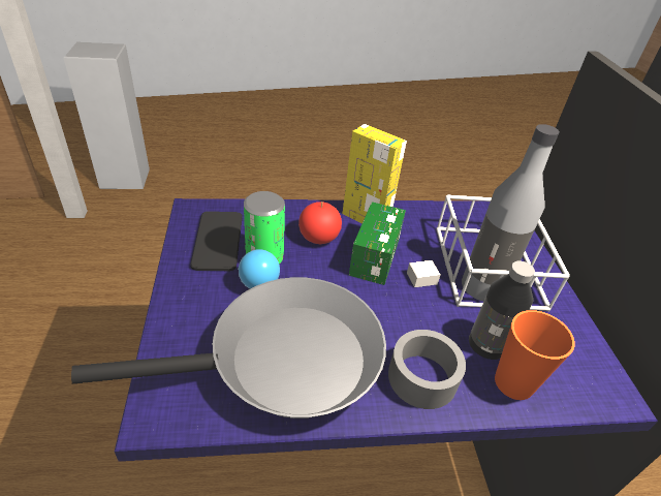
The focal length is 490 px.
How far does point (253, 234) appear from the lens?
78.8 cm

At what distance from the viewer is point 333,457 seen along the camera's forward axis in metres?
1.293

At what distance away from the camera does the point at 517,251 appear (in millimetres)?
752

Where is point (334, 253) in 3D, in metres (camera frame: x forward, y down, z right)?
(0.884, 0.010, 0.007)

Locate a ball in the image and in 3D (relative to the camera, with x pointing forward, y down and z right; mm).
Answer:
[258, 268], at (756, 31, -112)

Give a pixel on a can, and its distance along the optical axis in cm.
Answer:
[264,223], 77.0 cm

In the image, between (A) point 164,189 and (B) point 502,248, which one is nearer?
(B) point 502,248

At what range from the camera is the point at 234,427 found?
619 millimetres

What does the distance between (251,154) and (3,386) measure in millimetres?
1446

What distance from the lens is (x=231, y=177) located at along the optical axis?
224.5cm

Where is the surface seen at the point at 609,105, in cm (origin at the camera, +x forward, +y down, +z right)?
(81.0, -23.6, 46.5)

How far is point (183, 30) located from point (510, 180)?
244.0 cm

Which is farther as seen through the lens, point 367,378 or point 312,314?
point 312,314

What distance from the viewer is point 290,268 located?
2.777 feet

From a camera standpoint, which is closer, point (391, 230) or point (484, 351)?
point (484, 351)

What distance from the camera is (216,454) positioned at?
24.22 inches

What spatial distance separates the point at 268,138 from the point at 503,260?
1.964 m

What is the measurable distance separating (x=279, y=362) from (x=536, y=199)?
43.5cm

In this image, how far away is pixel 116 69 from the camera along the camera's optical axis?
5.804ft

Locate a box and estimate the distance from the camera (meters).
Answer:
[372, 171], 0.874 meters
